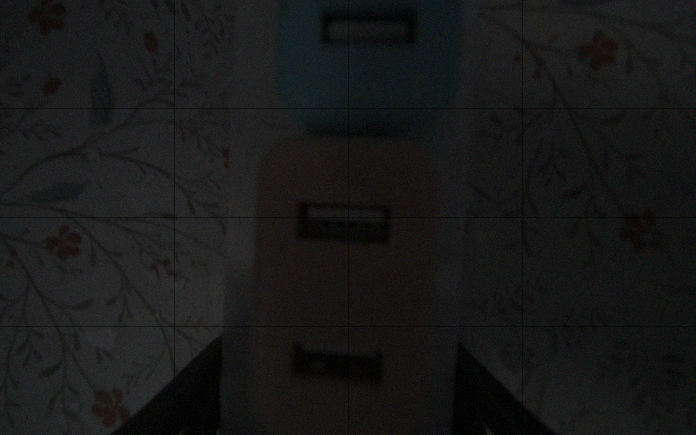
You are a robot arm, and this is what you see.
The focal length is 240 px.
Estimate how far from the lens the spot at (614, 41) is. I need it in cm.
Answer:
Approximately 10.5 centimetres.
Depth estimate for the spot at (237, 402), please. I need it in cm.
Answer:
Approximately 8.1 centimetres.
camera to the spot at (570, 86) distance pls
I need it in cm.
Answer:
Approximately 10.6 centimetres.
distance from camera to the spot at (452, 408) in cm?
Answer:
Approximately 7.9 centimetres.
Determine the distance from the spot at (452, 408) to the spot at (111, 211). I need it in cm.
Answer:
Approximately 15.5 centimetres.
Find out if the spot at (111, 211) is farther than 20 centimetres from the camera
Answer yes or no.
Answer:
No.
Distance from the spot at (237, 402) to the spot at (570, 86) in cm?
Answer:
Approximately 17.6 centimetres.
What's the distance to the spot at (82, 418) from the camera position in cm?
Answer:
Approximately 11.4 centimetres.
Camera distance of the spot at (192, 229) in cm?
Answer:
Approximately 11.1 centimetres.
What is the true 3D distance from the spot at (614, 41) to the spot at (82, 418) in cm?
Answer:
Approximately 28.7 centimetres.
